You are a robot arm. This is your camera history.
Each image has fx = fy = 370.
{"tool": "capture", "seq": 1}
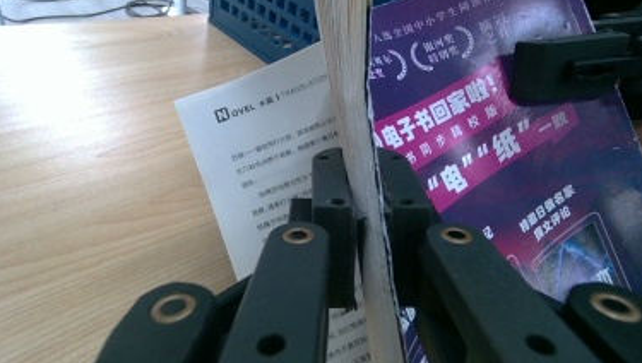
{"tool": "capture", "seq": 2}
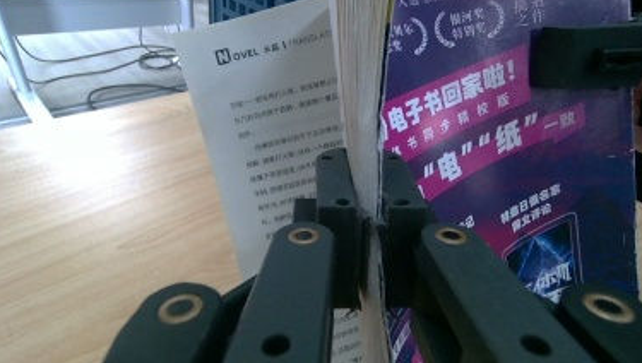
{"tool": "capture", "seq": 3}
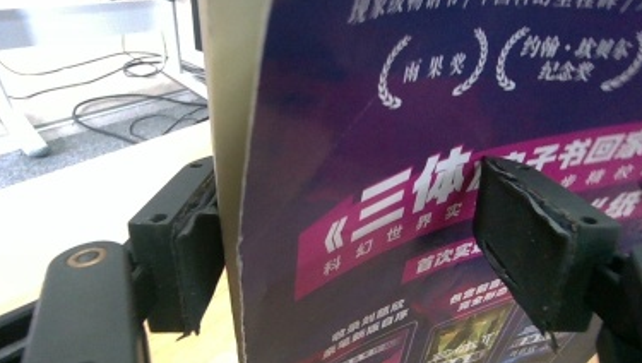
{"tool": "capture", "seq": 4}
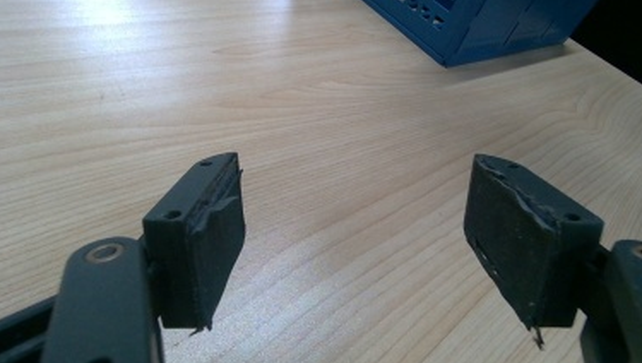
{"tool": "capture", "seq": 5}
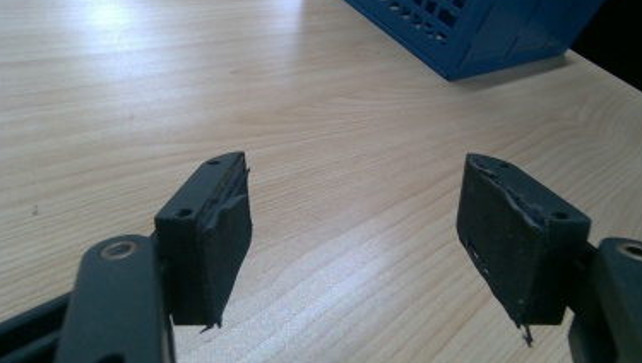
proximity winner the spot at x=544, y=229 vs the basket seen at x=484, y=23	the spot at x=544, y=229
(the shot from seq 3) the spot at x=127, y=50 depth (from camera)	2028 mm
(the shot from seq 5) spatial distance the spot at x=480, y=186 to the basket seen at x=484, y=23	284 mm
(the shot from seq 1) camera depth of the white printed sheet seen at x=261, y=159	144 mm
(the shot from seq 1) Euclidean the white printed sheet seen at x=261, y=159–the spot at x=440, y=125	73 mm
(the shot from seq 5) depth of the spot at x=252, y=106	265 mm
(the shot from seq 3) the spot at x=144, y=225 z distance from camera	70 mm
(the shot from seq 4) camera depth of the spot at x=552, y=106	343 mm
